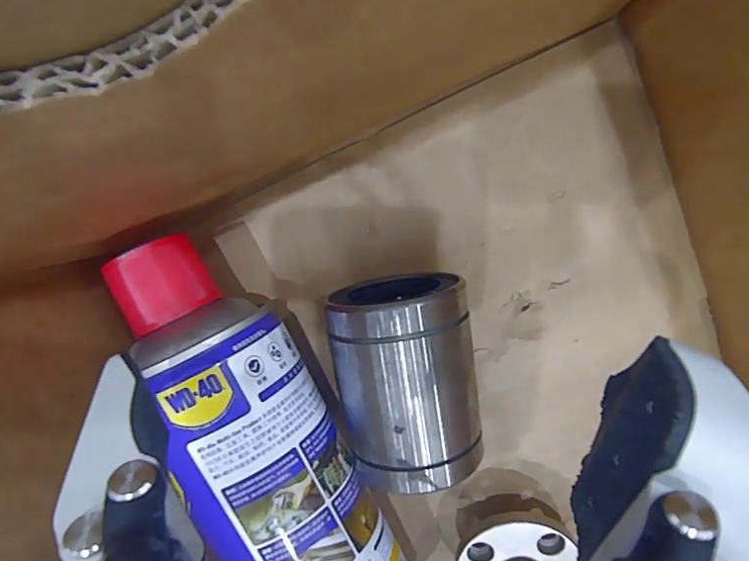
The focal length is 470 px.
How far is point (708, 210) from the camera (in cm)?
16.0
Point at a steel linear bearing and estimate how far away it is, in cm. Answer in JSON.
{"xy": [401, 378], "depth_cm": 15.2}
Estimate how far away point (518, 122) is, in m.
0.172
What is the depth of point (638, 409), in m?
0.085
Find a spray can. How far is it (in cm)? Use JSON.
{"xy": [262, 441], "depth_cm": 15.5}
